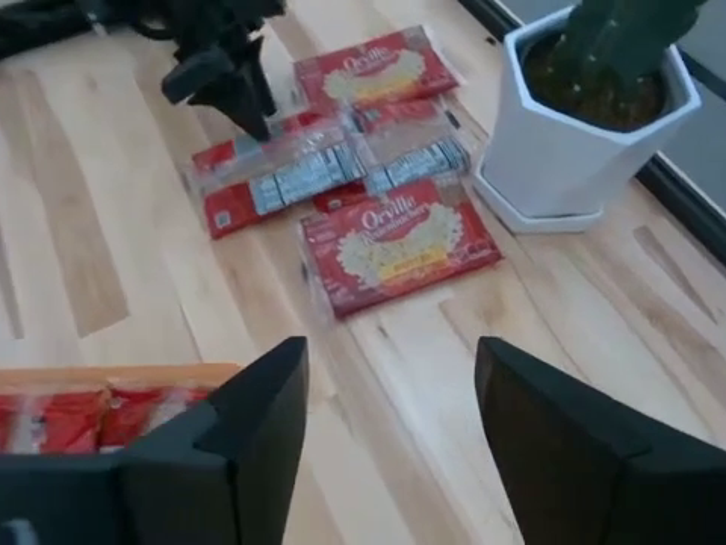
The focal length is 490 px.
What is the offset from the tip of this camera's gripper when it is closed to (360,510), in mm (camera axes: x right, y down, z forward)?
(-9, 153, 244)

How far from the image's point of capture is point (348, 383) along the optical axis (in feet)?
1.302

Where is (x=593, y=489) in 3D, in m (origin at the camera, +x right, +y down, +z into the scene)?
(0.030, 0.029, 0.065)

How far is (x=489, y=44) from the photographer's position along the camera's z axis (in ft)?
1.927

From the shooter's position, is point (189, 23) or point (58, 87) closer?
point (189, 23)

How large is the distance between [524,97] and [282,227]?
0.238m

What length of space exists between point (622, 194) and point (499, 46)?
235mm

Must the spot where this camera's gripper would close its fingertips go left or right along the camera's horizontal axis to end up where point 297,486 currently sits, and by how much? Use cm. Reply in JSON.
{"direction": "left", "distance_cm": 5.6}

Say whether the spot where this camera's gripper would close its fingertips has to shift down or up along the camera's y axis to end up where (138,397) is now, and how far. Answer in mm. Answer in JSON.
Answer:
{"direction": "down", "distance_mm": 69}

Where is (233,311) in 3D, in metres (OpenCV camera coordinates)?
(-0.113, 0.034, 0.427)

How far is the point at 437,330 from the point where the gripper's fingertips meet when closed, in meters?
0.315

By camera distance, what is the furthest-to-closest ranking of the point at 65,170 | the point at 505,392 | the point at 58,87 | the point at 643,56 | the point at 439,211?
the point at 58,87, the point at 65,170, the point at 439,211, the point at 643,56, the point at 505,392

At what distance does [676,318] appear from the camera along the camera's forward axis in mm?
424

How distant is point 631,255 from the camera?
0.453 metres

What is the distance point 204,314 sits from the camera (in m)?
0.426

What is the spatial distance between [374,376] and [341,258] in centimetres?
10.6

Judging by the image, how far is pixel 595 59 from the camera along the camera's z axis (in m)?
0.331

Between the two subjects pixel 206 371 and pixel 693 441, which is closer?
pixel 693 441

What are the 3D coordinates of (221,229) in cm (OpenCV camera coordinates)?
(-13.3, -4.0, 46.0)

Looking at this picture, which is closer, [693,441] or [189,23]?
[693,441]

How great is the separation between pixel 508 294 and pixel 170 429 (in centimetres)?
40.0

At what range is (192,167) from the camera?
50.2 centimetres

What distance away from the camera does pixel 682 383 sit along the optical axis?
397mm

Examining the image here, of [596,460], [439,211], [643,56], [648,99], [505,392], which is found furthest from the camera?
[439,211]

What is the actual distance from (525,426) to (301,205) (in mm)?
416

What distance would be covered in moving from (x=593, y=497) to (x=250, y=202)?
1.435ft

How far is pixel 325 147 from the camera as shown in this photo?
49.3 cm
